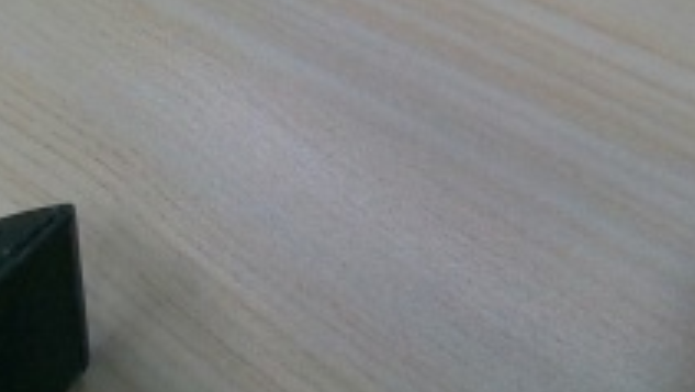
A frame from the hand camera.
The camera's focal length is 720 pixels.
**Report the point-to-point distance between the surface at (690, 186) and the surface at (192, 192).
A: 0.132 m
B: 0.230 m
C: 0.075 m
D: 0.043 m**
C

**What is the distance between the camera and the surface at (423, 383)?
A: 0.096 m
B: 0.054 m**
A

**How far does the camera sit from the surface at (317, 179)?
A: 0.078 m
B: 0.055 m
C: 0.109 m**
C

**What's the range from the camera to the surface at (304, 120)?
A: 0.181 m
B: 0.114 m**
B

